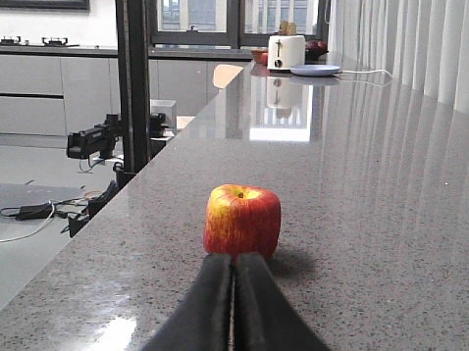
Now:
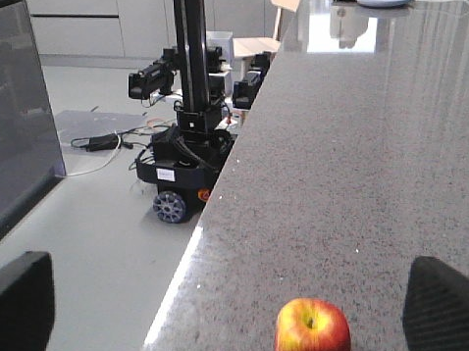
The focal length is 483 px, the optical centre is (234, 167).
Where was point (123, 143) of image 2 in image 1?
[56, 212]
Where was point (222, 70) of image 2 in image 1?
[164, 135]
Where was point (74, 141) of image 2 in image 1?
[3, 210]
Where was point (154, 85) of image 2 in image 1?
[94, 147]
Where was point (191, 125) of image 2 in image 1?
hidden
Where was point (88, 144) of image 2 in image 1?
[19, 213]
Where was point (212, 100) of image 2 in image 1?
hidden
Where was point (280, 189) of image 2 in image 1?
[216, 163]
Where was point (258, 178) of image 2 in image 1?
[194, 157]
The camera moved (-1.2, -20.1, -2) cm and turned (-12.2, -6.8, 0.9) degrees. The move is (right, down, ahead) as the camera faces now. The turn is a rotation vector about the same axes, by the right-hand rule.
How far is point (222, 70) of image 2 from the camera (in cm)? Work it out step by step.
Same point in image 1: (164, 135)
Lens distortion: small
Corrected for the turn = (164, 135) rotated by (12.2, 6.8, -0.9) degrees = (219, 30)
Parallax in y = 30 − 70 = -40 px
Pixels from centre = 30 − 167 = -137 px
Depth = (focal length × move down − pixels from centre × move ahead) ÷ parallax = (483 × (-20.1) − (-137) × (-2)) ÷ (-40) = (-9708.3 − 274) ÷ (-40) = -9982.3 ÷ (-40) = 249.6 cm
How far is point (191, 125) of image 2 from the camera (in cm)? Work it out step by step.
Same point in image 1: hidden, so can't triangulate
Depth ≈ 230.1 cm
